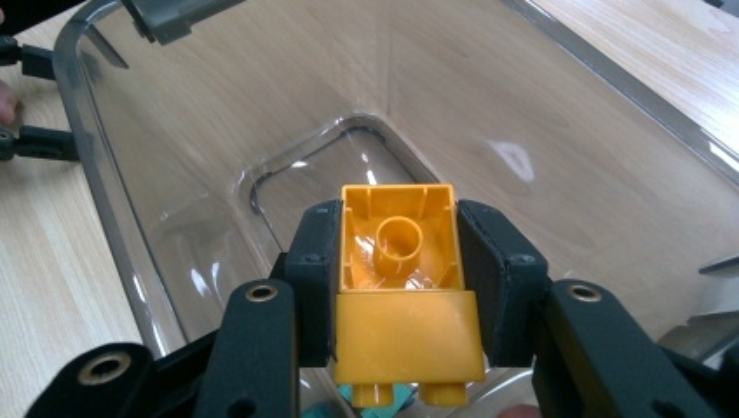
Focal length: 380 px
* **the surface at (142, 220) range from camera:** 11.3 centimeters.
* **the surface at (553, 321) camera range:** 6.5 centimeters.
* **the surface at (548, 134)-the surface at (262, 230) closer to camera:** The surface at (548, 134).
* **the surface at (176, 32) z-depth:** 18.4 centimeters.
* **d(the surface at (262, 230), the surface at (257, 220)):** 0.9 centimeters.
